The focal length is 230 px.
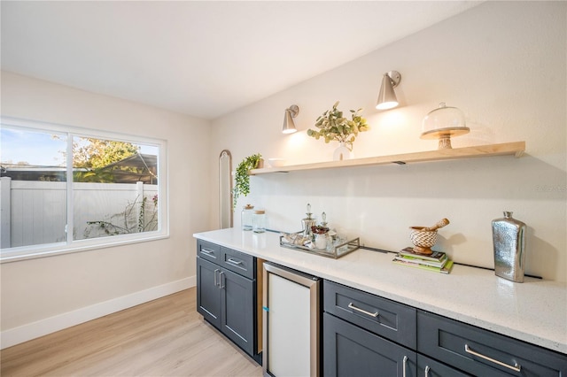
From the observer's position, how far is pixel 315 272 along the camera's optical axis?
137 centimetres

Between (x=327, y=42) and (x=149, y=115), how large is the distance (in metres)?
2.40

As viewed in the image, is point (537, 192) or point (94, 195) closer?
point (537, 192)

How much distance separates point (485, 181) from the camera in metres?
1.35

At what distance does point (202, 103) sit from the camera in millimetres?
2867

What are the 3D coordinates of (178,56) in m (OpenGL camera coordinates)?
(-0.85, 1.07, -1.86)

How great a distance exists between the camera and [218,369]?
70.3 inches

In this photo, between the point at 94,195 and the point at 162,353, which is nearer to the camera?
the point at 162,353

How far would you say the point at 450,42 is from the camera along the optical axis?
1.47 meters

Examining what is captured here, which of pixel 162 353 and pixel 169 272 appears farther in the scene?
pixel 169 272

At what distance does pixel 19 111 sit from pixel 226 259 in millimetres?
2359

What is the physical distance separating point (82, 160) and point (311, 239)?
8.71 feet

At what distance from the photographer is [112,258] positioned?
8.70 feet

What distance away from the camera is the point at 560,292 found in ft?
3.43

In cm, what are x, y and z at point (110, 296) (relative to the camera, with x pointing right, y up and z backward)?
(-198, -123, -262)

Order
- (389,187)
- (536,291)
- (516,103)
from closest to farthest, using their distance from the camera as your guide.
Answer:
(536,291) < (516,103) < (389,187)

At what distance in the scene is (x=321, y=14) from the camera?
143cm

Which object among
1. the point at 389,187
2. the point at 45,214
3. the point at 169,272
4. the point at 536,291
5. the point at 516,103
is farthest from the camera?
the point at 169,272

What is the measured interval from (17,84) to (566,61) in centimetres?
400

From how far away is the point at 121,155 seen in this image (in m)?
2.82

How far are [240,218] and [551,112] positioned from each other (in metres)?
2.78

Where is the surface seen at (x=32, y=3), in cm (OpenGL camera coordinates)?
(-145, 107, -133)

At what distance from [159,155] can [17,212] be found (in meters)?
1.42
